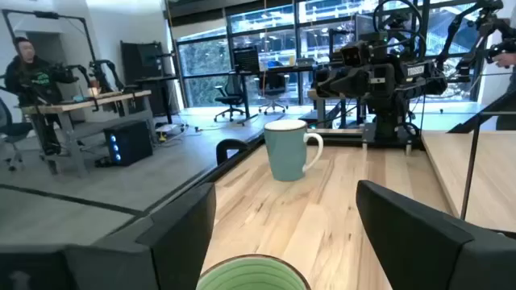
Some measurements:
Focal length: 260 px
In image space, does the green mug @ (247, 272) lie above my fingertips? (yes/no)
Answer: No
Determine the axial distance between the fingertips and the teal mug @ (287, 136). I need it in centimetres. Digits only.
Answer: 40.2
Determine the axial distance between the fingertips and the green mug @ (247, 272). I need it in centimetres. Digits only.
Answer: 6.2
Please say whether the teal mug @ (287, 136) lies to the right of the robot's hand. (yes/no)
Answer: Yes
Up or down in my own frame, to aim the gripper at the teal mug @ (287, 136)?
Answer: down
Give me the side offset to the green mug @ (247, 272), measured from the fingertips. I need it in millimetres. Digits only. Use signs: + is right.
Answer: -20
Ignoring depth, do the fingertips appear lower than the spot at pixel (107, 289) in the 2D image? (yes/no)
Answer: No
